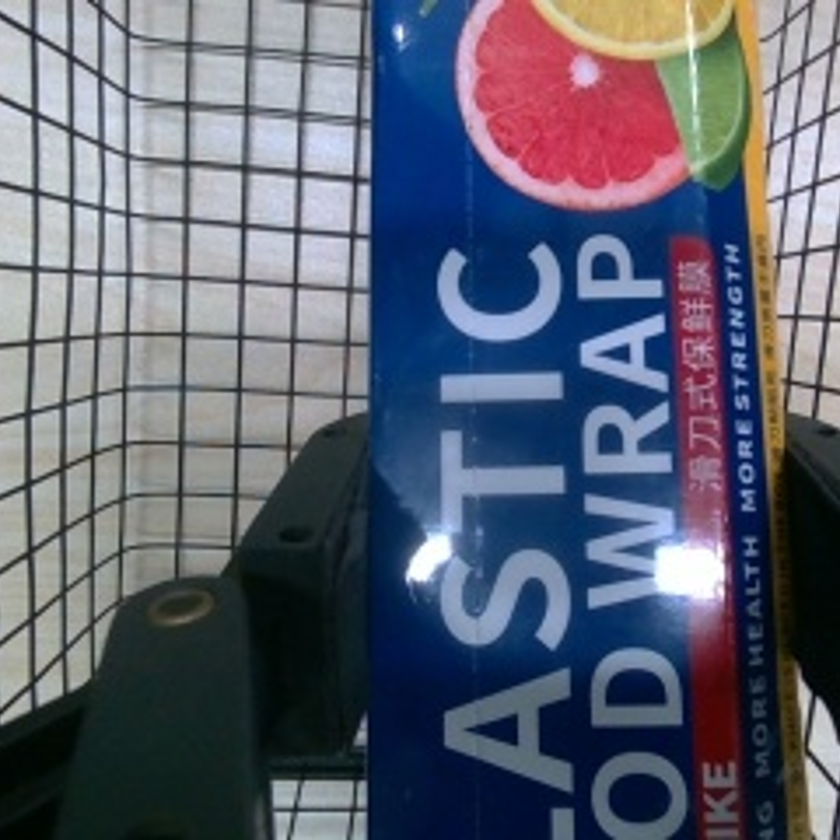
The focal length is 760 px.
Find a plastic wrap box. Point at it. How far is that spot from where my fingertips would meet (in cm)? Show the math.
Where the fingertips would meet: at (562, 470), depth ≈ 11.4 cm
Plastic wrap box: at (568, 435), depth ≈ 7.2 cm
Ahead = object depth - fingertip depth = 7.2 - 11.4 = -4.2 cm
Right of the fingertips ≈ -0.3 cm
Down from the fingertips ≈ -0.6 cm
Distance = √(ahead² + right² + down²) = √((-4.2)² + (-0.3)² + (-0.6)²) = 4.3 cm
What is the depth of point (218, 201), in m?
0.18
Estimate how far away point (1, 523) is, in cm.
18.3
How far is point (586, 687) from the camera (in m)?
0.07
